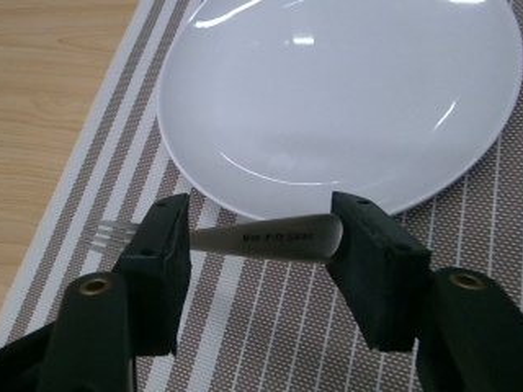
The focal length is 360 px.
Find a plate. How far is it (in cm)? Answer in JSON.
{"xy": [327, 95], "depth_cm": 21.5}
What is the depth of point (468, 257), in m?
0.167
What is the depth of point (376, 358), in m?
0.162
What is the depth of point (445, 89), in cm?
19.4
